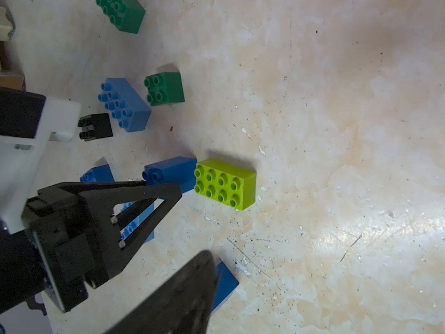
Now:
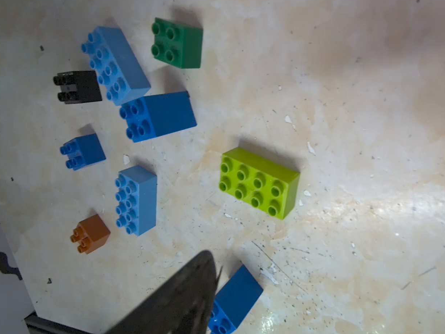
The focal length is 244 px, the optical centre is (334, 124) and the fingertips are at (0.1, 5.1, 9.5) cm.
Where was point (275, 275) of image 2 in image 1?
[246, 266]
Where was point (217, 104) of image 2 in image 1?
[194, 126]
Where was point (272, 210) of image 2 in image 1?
[233, 202]
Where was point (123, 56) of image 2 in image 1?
[128, 94]
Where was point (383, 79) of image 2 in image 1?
[303, 90]
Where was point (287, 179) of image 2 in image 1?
[243, 176]
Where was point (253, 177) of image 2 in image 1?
[218, 177]
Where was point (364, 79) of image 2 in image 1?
[291, 91]
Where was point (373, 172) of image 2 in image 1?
[306, 163]
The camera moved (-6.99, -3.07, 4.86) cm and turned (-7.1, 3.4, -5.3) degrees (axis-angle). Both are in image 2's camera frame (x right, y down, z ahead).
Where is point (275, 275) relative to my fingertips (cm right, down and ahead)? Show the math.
Same point in image 1: (246, 266)
Lens distortion: small
Corrected for the turn = (246, 266) rotated by (7.1, -3.4, 5.3) degrees = (224, 222)
Parallax in y = 222 − 275 = -53 px
Pixels from centre = 222 − 124 = 98 px
Depth = (focal length × move down − pixels from centre × move ahead) ÷ parallax = (244 × (-3.07) − 98 × 4.86) ÷ (-53) = (-749.08 − 476.28) ÷ (-53) = -1225.36 ÷ (-53) = 23.1 cm
Right of the camera ≈ -5.7 cm
Down from the camera ≈ 13.4 cm
From the fingertips = (right, down, depth) − fingertips = (-5.7, 13.4, 23.1) − (0.1, 5.1, 9.5) = (-5.8, 8.3, 13.6) cm
Between the fingers? no
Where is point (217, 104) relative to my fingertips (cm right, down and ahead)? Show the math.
Same point in image 1: (194, 126)
Lens distortion: small
Corrected for the turn = (194, 126) rotated by (7.1, -3.4, 5.3) degrees = (174, 81)
Parallax in x = 174 − 217 = -43 px
Pixels from centre = 174 − 334 = -160 px
Depth = (focal length × move right − pixels from centre × move ahead) ÷ parallax = (244 × (-6.99) − (-160) × 4.86) ÷ (-43) = (-1705.56 − (-777.6)) ÷ (-43) = -927.96 ÷ (-43) = 21.6 cm
Right of the camera = (x − centre x) × depth ÷ focal length = (217 − 334) × 21.6 ÷ 244 = -10.4 cm
Down from the camera = (y − centre y) × depth ÷ focal length = (104 − 124) × 21.6 ÷ 244 = -1.8 cm
From the fingertips = (right, down, depth) − fingertips = (-10.4, -1.8, 21.6) − (0.1, 5.1, 9.5) = (-10.5, -6.9, 12.1) cm
Between the fingers? no
